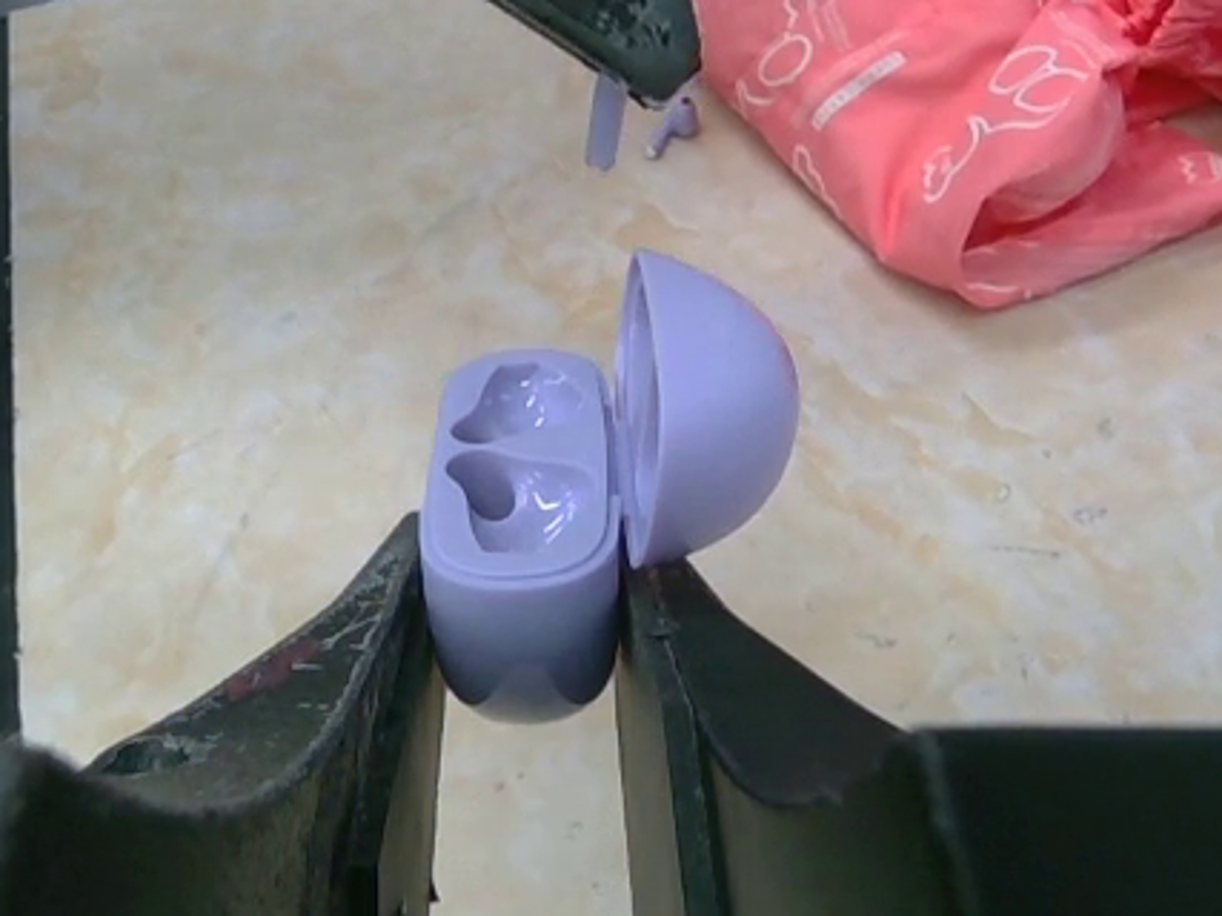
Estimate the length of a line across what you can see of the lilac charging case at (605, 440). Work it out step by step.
Real size ≈ 4.8 cm
Edges: (434, 637), (736, 292)
Size in the image = √((736 − 434)² + (637 − 292)²) = 459 px
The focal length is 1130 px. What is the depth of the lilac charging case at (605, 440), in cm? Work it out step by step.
Depth = focal length × real size ÷ size in the image = 1130 × 4.8 ÷ 459 = 11.8 cm
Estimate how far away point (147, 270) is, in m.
0.443
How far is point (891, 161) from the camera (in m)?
0.406
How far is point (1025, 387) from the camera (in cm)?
37.2
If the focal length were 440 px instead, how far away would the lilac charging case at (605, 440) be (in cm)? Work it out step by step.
Depth = focal length × real size ÷ size in the image = 440 × 4.8 ÷ 459 = 4.6 cm
